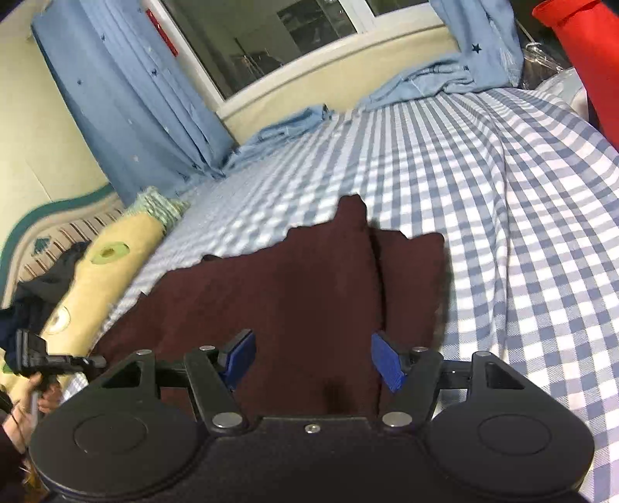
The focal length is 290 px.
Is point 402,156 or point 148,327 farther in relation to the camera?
point 402,156

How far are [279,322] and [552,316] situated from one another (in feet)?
0.901

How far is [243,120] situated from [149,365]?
1428mm

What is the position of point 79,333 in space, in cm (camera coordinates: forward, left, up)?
(61.2, 67.7, -19.3)

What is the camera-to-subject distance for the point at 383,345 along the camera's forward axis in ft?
0.353

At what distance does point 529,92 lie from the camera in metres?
0.470

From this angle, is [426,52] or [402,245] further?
[426,52]

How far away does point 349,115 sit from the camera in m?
1.014

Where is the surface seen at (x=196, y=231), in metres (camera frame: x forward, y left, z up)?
(0.820, 0.357, 0.107)

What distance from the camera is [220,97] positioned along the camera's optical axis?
4.186 feet

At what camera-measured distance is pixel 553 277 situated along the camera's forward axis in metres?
0.201

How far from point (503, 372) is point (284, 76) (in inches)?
53.42

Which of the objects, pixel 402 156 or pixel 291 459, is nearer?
pixel 291 459

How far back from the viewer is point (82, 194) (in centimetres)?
130.1

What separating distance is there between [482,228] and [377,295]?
0.157 meters

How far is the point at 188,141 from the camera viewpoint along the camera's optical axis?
1162 mm

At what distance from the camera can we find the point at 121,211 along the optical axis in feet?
5.091
